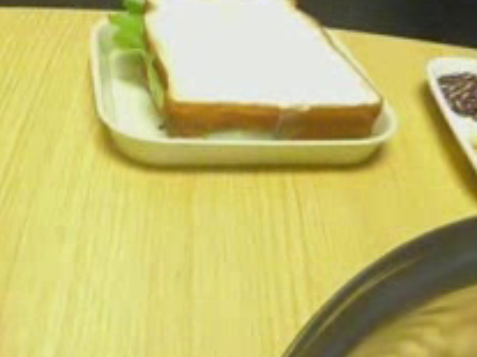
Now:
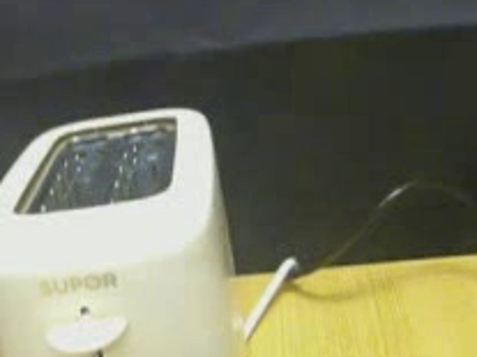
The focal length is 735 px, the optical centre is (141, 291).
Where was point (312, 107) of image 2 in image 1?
out of view
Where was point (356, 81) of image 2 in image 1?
out of view
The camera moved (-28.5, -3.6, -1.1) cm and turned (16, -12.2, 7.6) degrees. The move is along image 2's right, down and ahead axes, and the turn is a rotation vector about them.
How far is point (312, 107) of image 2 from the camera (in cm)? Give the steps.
Same point in image 1: out of view, so can't triangulate
Depth: about 55.5 cm
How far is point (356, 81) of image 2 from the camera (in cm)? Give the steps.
Same point in image 1: out of view, so can't triangulate
Depth: about 54.2 cm
